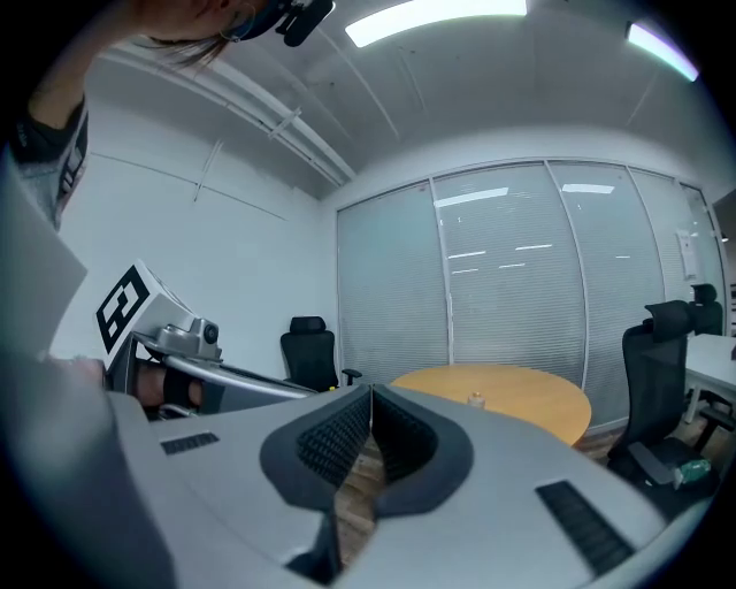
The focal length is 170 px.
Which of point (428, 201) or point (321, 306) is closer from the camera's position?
point (428, 201)

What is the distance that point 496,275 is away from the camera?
3.687ft

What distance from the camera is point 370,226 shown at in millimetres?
1642

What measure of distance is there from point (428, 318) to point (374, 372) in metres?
0.720

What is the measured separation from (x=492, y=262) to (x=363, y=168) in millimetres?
1670

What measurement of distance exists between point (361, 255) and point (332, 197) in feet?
2.984

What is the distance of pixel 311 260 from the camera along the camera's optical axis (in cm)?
183.3

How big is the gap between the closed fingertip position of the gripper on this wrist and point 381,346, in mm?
1491

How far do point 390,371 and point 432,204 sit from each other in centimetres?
152.8

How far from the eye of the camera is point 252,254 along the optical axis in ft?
4.227

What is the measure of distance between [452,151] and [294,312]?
85.45 inches

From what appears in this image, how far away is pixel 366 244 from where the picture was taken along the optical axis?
165.6 cm

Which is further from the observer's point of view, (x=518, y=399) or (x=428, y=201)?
(x=428, y=201)

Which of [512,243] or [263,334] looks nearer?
[512,243]

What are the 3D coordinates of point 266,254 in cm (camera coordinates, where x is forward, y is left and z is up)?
(139.8, 94.2, 39.8)

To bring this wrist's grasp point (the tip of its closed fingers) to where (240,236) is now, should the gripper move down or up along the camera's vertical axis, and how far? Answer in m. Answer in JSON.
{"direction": "up", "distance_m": 0.576}

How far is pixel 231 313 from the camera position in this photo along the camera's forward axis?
1.122 metres

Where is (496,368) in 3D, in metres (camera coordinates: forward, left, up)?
(0.970, -0.837, -0.466)

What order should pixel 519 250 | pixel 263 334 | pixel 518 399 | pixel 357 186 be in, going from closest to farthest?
pixel 518 399 → pixel 519 250 → pixel 263 334 → pixel 357 186

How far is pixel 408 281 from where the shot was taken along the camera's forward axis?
1448 mm

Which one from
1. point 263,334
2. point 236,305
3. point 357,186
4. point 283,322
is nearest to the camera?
point 236,305

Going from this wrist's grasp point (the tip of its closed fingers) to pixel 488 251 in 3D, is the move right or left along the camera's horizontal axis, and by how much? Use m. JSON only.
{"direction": "right", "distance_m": 0.898}

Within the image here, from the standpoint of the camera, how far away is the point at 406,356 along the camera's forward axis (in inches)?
56.41

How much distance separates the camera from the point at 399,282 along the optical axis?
1.486 meters

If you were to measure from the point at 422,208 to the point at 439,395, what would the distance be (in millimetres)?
1431

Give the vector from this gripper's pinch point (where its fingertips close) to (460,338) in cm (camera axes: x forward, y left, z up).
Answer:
(113.1, -69.7, -25.4)

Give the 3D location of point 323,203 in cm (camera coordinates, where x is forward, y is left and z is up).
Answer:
(195.5, 58.7, 119.3)
